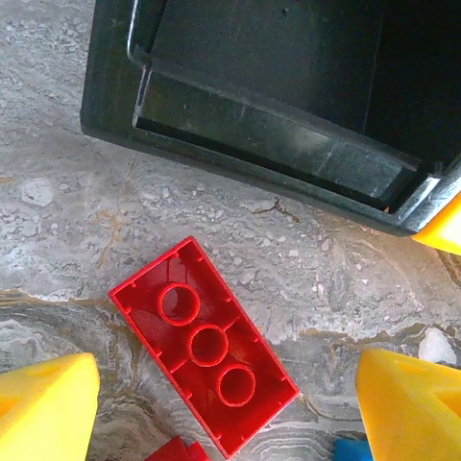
What's the forward offset of the red lego located at (178, 304) from the fingertips along the tool axis? [millimetres] Leave out the unit.
Answer: 33
How deep is the blue lego located at (356, 447) relative to the fingertips, in the gripper's pointing direction? [millimetres] Leave out the unit.
Answer: 27
On which side, left or right, of the fingers is the blue lego located at (356, 447)?
Answer: right
Would you say the end effector should go up or down, in its camera view, to point directly at the blue lego located at (356, 447)?
Answer: down
